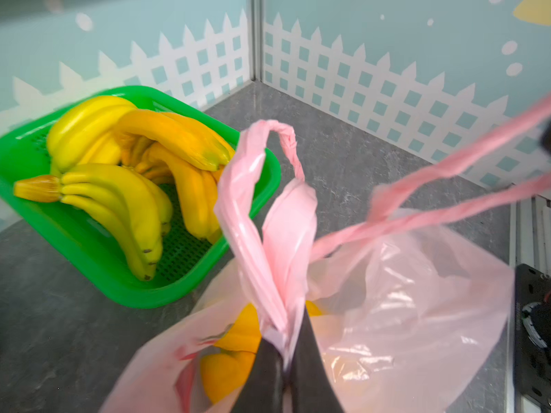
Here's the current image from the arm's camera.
1. Given the spot at pixel (315, 73) and the spot at pixel (161, 87), return the one closer to the camera.
The spot at pixel (161, 87)
2. How far is the spot at pixel (377, 104) located from the spot at pixel (529, 316)?
48.2 centimetres
3. The spot at pixel (259, 88) is how far from the camera?
68.0 centimetres
